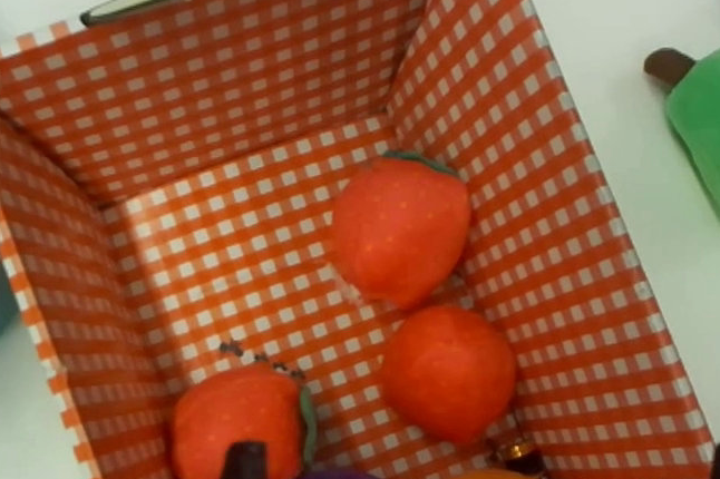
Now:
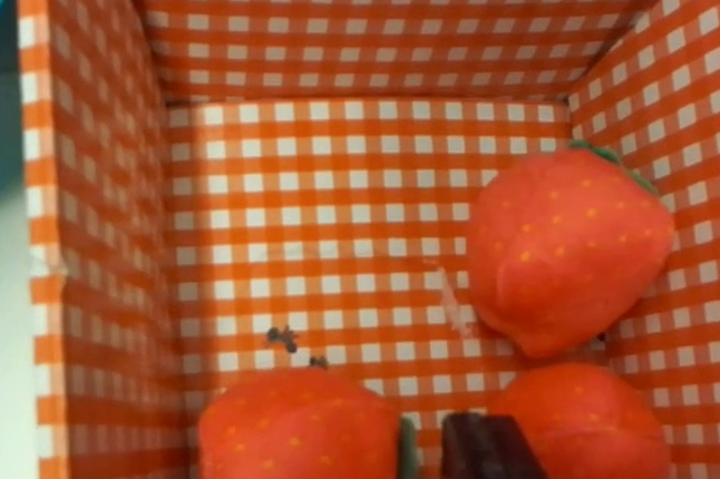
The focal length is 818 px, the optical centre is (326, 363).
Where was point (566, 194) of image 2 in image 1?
[383, 197]
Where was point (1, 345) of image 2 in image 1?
[43, 418]
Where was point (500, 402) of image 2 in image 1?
[387, 350]
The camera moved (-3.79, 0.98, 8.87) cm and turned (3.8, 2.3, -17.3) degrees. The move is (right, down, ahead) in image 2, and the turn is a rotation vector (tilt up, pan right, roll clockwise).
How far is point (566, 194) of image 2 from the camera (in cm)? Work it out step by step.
Match in image 1: (383, 197)
Lens distortion: small
Corrected for the turn = (383, 197) rotated by (-3.8, -2.3, 17.3) degrees = (388, 272)
Parallax in x = 388 - 566 = -178 px
Pixels from centre = 388 - 326 = 62 px
Depth = (focal length · move right - pixels from centre · move ahead) / parallax = (818 · (-3.79) - 62 · 8.87) / (-178) = (-3100.22 - 549.94) / (-178) = -3650.16 / (-178) = 20.5 cm
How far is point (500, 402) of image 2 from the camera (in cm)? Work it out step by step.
Match in image 1: (387, 350)
Lens distortion: small
Corrected for the turn = (387, 350) rotated by (-3.8, -2.3, 17.3) degrees = (348, 417)
Parallax in x = 348 - 500 = -152 px
Pixels from centre = 348 - 326 = 22 px
Depth = (focal length · move right - pixels from centre · move ahead) / parallax = (818 · (-3.79) - 22 · 8.87) / (-152) = (-3100.22 - 195.14) / (-152) = -3295.36 / (-152) = 21.7 cm
